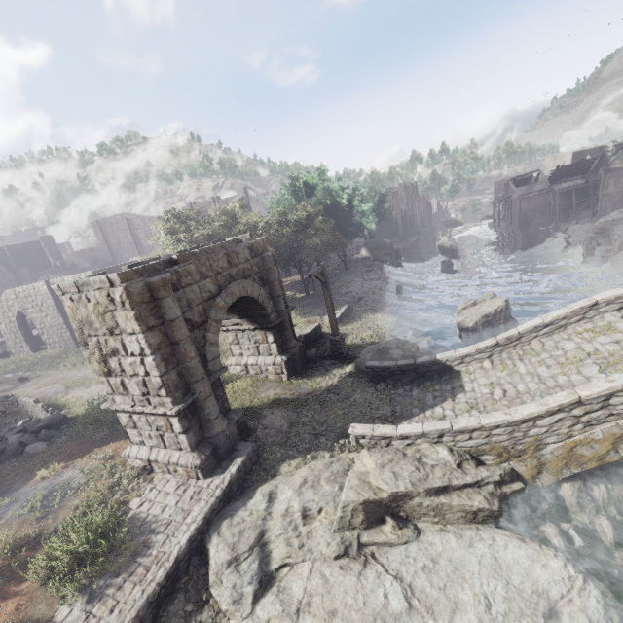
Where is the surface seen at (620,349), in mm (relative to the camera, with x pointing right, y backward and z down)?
(8093, -8156, 1007)

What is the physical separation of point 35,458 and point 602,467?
59.1 feet

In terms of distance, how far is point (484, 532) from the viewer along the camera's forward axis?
7023mm

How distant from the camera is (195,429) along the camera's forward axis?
899 cm

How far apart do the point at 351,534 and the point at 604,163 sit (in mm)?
75345

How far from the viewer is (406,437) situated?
344 inches

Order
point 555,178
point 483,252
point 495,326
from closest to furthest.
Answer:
point 495,326, point 483,252, point 555,178

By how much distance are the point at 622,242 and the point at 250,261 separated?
3487 cm

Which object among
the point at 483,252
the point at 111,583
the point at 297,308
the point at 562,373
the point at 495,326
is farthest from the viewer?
the point at 483,252

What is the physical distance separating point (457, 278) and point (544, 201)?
37119mm

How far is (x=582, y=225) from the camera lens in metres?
41.3

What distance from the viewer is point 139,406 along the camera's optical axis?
881 centimetres

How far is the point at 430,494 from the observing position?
7316mm

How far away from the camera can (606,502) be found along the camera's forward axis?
25.6ft

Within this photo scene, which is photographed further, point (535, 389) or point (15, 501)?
point (15, 501)

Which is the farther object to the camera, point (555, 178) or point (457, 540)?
point (555, 178)

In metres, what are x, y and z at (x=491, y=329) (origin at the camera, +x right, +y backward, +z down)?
(10.07, -17.47, 1.01)

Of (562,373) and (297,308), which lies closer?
(562,373)

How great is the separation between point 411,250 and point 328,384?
5120cm

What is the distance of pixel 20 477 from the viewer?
34.2ft

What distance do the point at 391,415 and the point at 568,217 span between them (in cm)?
6328

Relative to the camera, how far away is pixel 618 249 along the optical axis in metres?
28.5

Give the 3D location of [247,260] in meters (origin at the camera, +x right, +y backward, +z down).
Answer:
(-2.46, -12.02, -1.97)
